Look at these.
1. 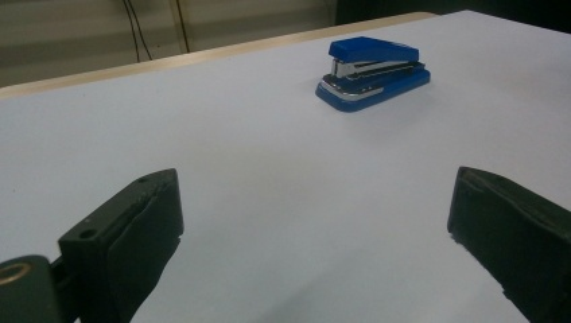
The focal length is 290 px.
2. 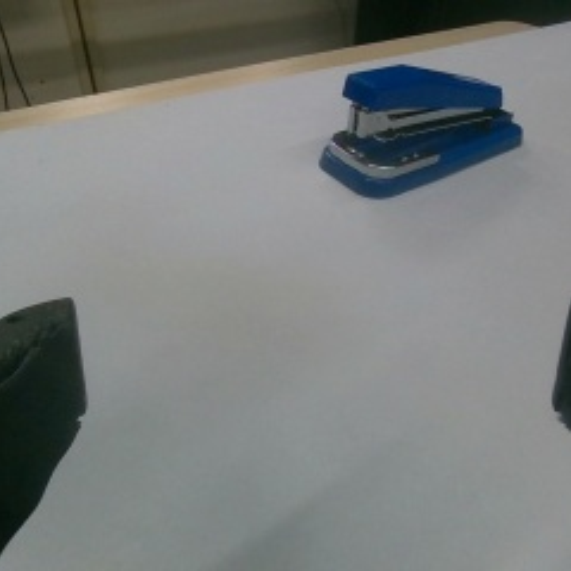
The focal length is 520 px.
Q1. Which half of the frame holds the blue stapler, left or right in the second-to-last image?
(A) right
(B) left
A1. A

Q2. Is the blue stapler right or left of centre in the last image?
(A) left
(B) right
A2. B

